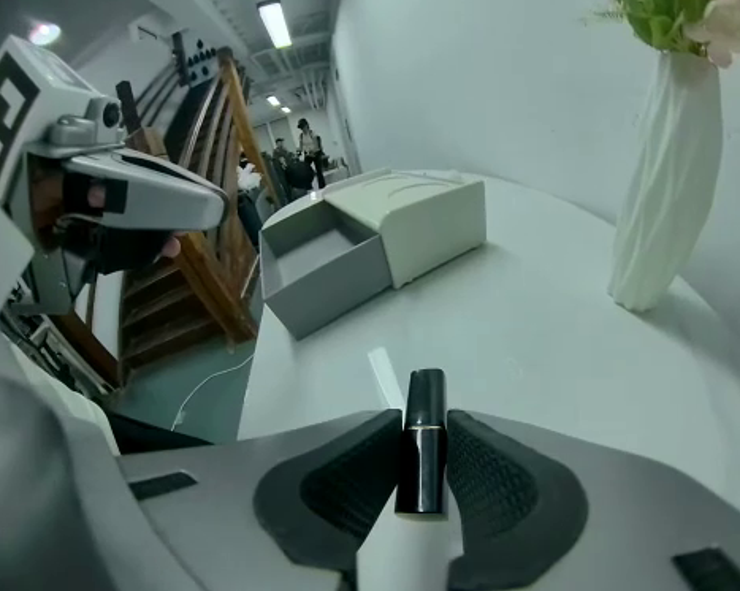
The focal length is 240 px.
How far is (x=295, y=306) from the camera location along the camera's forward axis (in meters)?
0.227

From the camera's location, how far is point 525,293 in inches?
7.89

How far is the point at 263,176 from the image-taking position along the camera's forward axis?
8.970 feet

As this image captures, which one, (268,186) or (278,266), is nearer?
(278,266)

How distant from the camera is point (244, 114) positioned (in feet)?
7.905

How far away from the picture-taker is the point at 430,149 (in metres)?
0.852

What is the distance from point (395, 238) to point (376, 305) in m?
0.072

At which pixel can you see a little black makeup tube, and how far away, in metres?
(422, 446), 0.105 metres

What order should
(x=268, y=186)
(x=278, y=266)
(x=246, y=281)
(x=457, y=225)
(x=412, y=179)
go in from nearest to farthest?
(x=457, y=225) < (x=412, y=179) < (x=278, y=266) < (x=246, y=281) < (x=268, y=186)

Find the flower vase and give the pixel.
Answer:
(664, 167)

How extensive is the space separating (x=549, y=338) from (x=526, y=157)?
0.441 m

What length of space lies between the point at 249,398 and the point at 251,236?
8.490 ft

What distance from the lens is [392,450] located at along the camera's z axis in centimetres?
10.1

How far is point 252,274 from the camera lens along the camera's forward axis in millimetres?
2012

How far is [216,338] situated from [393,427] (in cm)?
200.7

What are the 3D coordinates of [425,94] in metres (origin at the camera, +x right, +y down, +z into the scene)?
(0.167, -0.741, 0.714)

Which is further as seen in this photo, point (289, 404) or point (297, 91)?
point (297, 91)

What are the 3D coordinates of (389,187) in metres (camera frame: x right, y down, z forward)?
(0.024, -0.161, 0.342)

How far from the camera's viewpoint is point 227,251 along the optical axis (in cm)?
174.8
